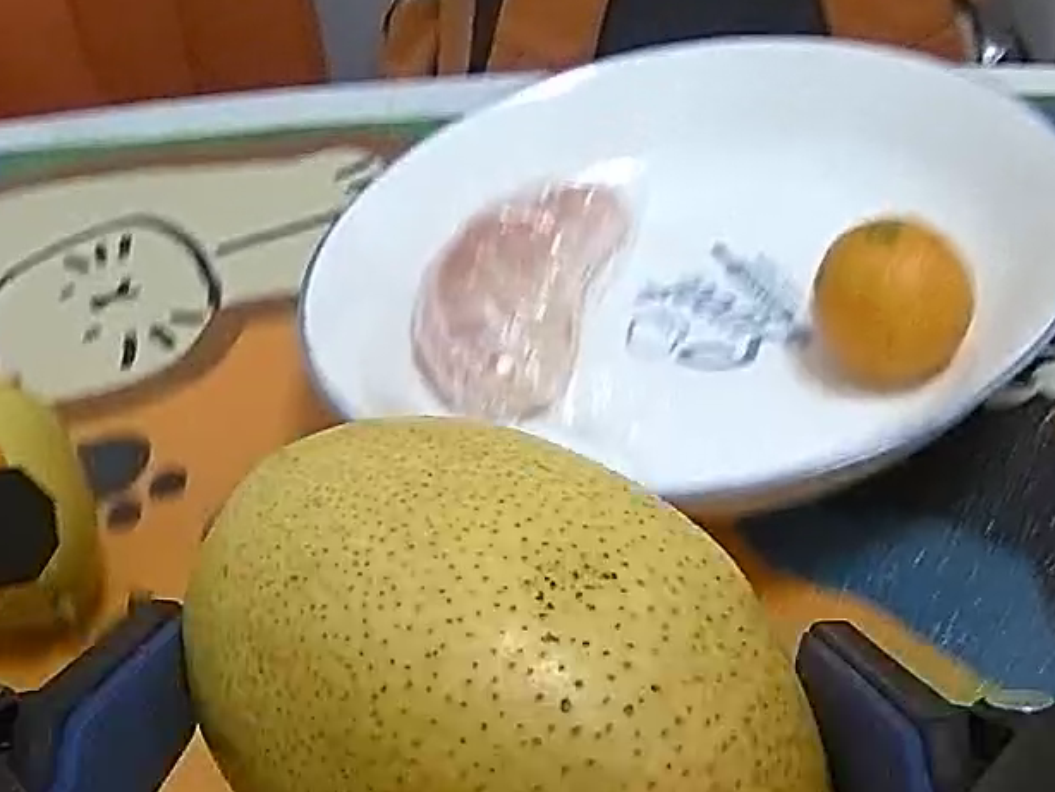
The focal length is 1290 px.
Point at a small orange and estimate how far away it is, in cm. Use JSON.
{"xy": [890, 301], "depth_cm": 28.5}
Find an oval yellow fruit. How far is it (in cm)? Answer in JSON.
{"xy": [488, 689], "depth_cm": 10.4}
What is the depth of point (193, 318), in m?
0.415
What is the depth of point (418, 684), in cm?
10.5
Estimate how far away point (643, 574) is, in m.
0.113
